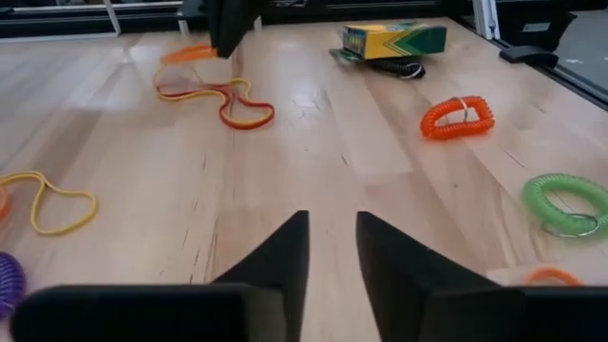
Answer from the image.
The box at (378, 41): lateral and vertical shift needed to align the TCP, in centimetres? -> 6.5 centimeters right / 7.6 centimeters up.
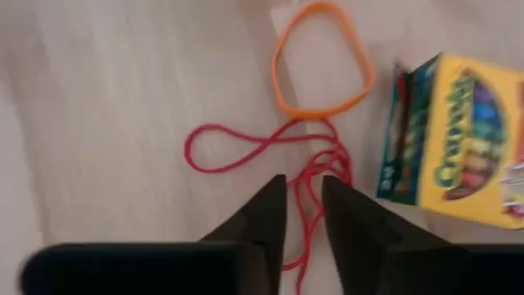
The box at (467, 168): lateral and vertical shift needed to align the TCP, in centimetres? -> 7.0 centimeters right / 0.3 centimeters up.
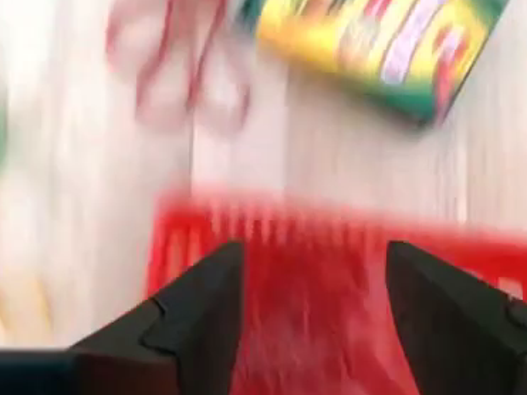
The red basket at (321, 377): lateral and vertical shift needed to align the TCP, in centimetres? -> 1.1 centimeters right / 10.5 centimeters down.
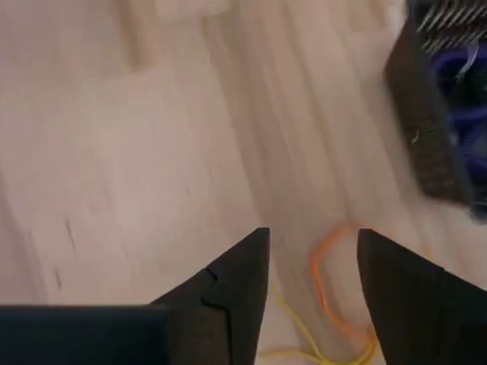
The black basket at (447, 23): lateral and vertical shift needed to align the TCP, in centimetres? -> 7.5 centimeters right / 7.5 centimeters up.
